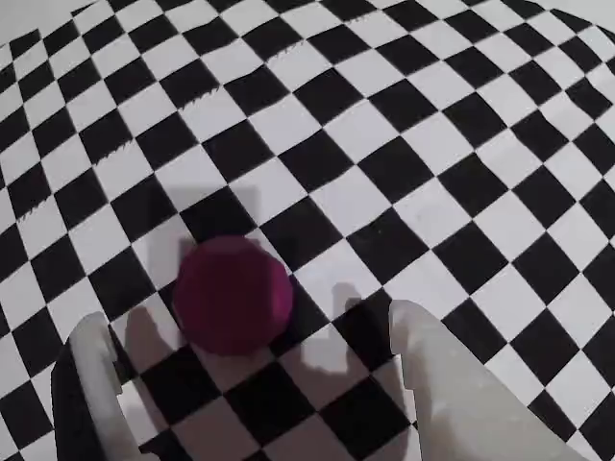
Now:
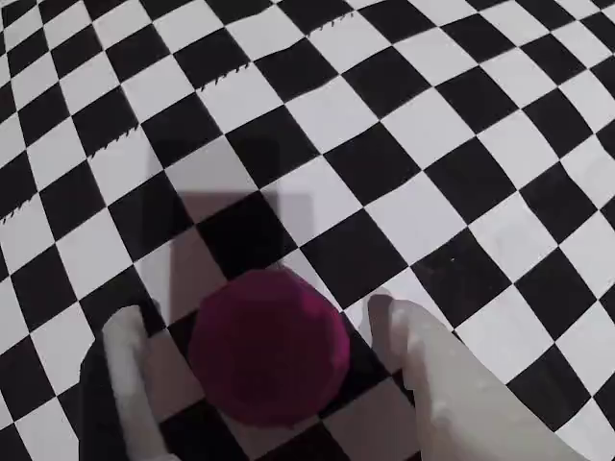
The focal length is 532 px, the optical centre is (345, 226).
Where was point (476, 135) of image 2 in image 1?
[400, 135]
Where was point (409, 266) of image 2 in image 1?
[345, 238]
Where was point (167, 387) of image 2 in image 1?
[157, 338]
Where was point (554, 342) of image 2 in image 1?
[469, 296]
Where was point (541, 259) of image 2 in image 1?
[457, 230]
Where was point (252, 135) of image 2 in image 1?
[222, 143]
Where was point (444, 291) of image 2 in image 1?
[373, 256]
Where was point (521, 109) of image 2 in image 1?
[440, 111]
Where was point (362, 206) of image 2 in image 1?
[307, 194]
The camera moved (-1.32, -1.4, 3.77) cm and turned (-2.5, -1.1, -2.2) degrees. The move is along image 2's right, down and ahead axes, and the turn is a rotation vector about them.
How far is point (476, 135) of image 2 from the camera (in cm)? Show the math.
Match in image 1: (400, 135)
Lens distortion: small
Without the rotation = (400, 135) rotated by (2.5, 1.1, 2.2) degrees = (415, 113)
Disparity in x = 415 - 476 = -61 px
Pixels from centre = 415 - 345 = 70 px
Depth = (focal length * move right - pixels from centre * move ahead) / disparity = (532 * (-1.32) - 70 * 3.77) / (-61) = (-702.24 - 263.9) / (-61) = -966.14 / (-61) = 15.8 cm
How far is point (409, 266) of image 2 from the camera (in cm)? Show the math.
Match in image 1: (345, 238)
Lens distortion: small
Without the rotation = (345, 238) rotated by (2.5, 1.1, 2.2) degrees = (355, 215)
Disparity in x = 355 - 409 = -54 px
Pixels from centre = 355 - 345 = 10 px
Depth = (focal length * move right - pixels from centre * move ahead) / disparity = (532 * (-1.32) - 10 * 3.77) / (-54) = (-702.24 - 37.7) / (-54) = -739.94 / (-54) = 13.7 cm
